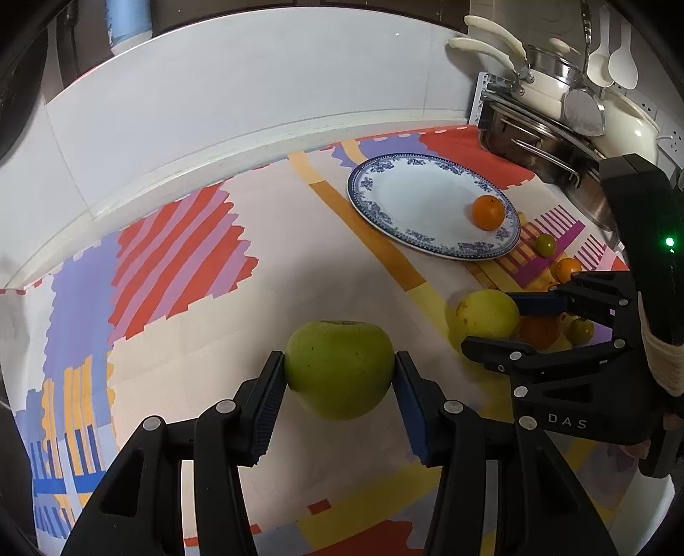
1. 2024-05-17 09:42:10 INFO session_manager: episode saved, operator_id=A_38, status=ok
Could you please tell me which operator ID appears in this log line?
A_38
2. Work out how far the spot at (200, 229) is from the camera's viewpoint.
approx. 27 cm
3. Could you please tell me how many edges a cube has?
12 edges
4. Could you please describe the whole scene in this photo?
Two black grippers are at work over a table covered with a colourful patterned cloth, each with a round fruit at its jaws. An oval plate with a blue floral rim holds a small orange fruit, and more fruit lies to its right. Pots, pans and white utensils are gathered in the top right corner, and a pale wall or panel runs behind the table.
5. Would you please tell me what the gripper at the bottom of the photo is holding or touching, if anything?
A green apple
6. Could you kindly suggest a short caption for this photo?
Two grippers handling fruit on a patterned tablecloth
